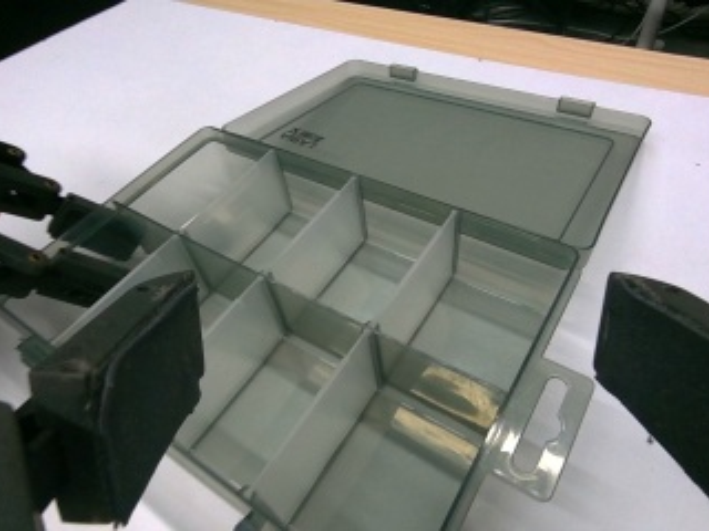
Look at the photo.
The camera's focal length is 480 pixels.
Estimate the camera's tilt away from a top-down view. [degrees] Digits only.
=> 41
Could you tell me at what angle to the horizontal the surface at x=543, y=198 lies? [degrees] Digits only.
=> 1
